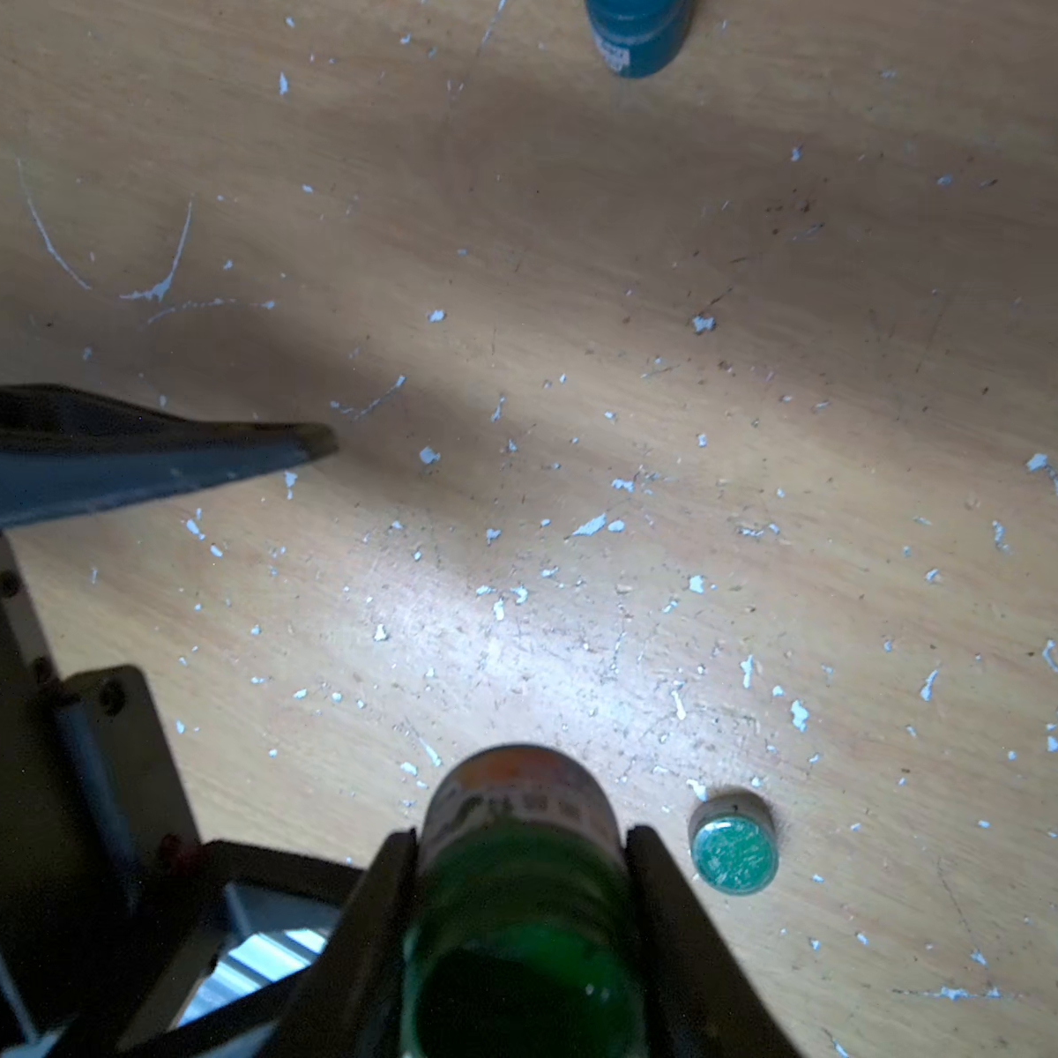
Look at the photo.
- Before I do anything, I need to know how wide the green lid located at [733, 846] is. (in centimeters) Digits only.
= 3.2
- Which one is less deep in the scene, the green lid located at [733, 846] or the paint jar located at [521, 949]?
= paint jar
